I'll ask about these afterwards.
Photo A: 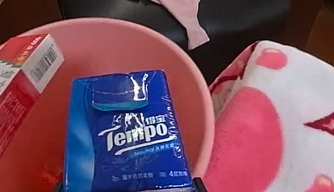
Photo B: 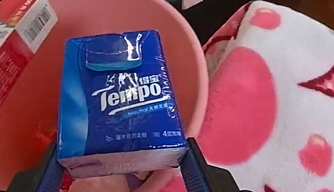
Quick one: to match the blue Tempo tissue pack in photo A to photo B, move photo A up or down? up
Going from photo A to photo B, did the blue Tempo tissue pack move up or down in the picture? up
